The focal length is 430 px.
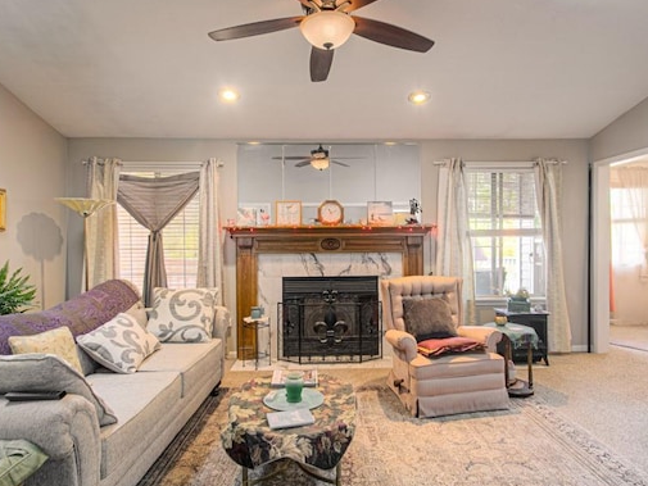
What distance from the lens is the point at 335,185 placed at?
5.01 m

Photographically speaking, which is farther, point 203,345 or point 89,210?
point 89,210

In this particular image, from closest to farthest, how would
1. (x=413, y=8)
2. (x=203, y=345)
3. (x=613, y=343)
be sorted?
(x=413, y=8) < (x=203, y=345) < (x=613, y=343)

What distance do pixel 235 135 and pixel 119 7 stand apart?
1.96m

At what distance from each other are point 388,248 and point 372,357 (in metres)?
1.27

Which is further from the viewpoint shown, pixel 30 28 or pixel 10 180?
pixel 10 180

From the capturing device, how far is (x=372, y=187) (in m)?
5.03

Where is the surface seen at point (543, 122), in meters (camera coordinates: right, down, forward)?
(2.42, -1.33, 4.66)

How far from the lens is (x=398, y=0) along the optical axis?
296cm

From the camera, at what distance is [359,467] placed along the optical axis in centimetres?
251

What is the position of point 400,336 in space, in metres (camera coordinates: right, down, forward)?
(0.61, 0.74, 3.37)

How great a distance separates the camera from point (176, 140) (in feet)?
16.8

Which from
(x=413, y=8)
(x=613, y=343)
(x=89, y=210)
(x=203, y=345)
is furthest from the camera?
(x=613, y=343)

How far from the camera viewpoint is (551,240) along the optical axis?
196 inches

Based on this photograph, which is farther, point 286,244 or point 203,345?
point 286,244

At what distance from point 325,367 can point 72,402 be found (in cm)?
316

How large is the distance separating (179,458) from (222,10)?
2.98 metres

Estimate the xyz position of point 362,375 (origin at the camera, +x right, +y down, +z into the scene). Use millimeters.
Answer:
(395, 1332, 4341)

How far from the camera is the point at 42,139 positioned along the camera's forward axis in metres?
4.68

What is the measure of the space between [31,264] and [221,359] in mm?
2218

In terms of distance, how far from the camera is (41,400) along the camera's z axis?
1.77m

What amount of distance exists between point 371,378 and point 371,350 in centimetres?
81

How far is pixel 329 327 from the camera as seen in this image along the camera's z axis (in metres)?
5.00
